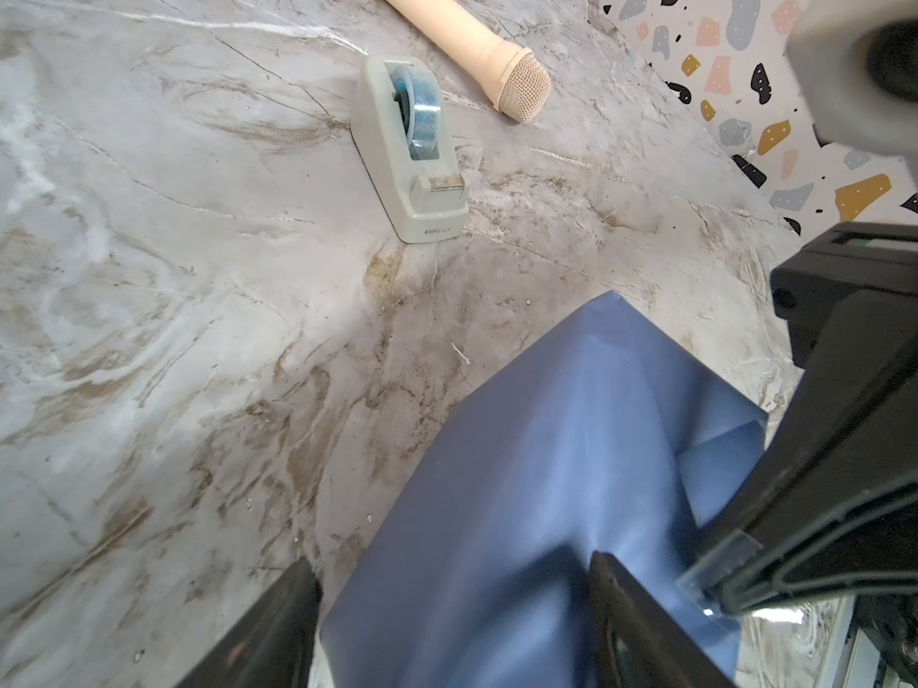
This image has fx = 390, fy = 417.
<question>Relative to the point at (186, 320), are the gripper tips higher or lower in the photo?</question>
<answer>lower</answer>
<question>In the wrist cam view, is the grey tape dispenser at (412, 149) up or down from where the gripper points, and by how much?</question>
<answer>up by 0.092 meters</answer>
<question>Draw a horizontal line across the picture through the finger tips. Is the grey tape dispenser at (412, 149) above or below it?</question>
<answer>above</answer>
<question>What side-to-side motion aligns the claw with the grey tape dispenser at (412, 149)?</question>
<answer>left by 0.025 meters</answer>
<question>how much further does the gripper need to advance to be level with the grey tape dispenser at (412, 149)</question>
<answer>~0.234 meters</answer>
